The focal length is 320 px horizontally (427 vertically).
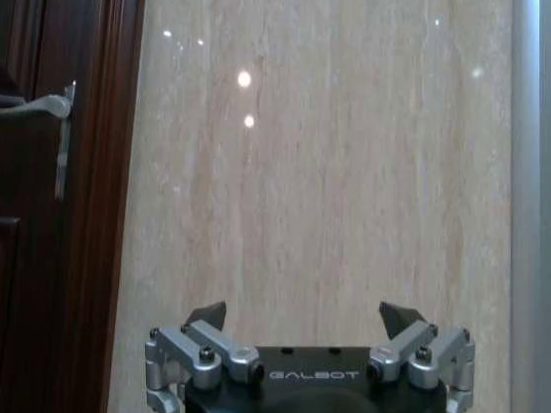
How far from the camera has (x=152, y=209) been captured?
405 mm

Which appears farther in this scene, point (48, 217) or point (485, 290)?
point (48, 217)

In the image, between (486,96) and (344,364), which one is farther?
(486,96)

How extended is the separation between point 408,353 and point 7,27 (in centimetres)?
65.4

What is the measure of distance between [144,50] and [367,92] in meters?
0.30

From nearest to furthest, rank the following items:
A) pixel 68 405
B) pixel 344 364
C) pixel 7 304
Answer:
pixel 344 364
pixel 68 405
pixel 7 304

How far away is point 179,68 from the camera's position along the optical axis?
0.42m

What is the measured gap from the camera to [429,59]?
44.7cm

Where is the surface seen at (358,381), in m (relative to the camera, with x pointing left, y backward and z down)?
(-0.032, -0.123, 0.051)

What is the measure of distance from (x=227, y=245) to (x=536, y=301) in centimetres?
40.3

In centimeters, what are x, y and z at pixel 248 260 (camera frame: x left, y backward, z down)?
(3.4, -40.9, 5.2)

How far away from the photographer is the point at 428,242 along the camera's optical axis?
428 millimetres

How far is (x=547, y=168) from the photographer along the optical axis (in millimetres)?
412

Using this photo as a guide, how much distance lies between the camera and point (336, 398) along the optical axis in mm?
114

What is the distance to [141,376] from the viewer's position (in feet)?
1.28

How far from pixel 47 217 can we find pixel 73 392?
22.8cm

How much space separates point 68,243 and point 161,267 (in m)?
0.11

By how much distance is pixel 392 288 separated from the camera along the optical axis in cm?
42.0

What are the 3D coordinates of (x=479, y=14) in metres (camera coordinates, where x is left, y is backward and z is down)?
(-0.301, -0.458, -0.213)

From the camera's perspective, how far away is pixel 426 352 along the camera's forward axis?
12.9 cm

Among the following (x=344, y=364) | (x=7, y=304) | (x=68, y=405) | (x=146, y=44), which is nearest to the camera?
(x=344, y=364)

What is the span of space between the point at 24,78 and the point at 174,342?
0.54m
